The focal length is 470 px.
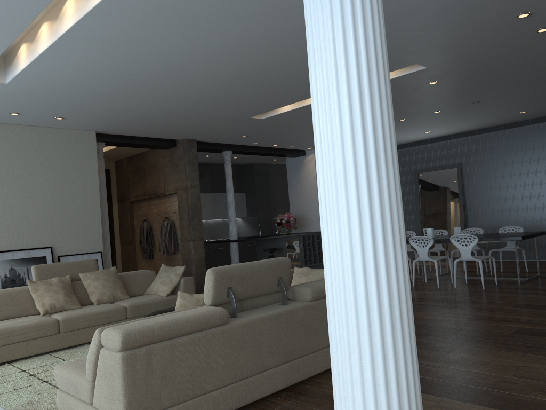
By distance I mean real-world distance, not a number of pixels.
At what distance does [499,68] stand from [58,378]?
6.08m

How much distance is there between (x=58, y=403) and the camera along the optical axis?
3162 mm

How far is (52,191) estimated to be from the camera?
7340 mm

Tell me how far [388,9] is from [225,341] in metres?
3.10

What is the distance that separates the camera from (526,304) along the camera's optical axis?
5.75 meters

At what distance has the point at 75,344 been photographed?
5.25 meters

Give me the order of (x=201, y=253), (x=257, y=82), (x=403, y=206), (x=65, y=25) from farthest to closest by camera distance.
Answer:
1. (x=403, y=206)
2. (x=201, y=253)
3. (x=257, y=82)
4. (x=65, y=25)

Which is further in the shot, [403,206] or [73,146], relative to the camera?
[403,206]

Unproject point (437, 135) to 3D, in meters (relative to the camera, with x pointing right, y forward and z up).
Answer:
(3.90, 11.20, 1.65)

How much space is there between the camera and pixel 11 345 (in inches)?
189

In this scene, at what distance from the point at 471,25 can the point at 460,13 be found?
0.38m

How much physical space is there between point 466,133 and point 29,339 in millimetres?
9929

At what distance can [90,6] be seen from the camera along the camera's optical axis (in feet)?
12.1

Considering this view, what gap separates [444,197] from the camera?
1132 centimetres

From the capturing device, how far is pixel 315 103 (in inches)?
38.6

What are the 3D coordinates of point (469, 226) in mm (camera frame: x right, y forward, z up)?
(4571, 11000, -490)

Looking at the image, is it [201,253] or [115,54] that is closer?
[115,54]

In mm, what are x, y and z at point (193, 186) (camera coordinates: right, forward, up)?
(-1543, 9217, 359)

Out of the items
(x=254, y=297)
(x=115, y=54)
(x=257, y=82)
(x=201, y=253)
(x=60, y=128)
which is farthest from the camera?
(x=201, y=253)

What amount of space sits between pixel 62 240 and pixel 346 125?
735cm

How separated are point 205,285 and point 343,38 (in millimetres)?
2556

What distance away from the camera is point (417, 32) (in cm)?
471

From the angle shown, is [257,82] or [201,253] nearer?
[257,82]
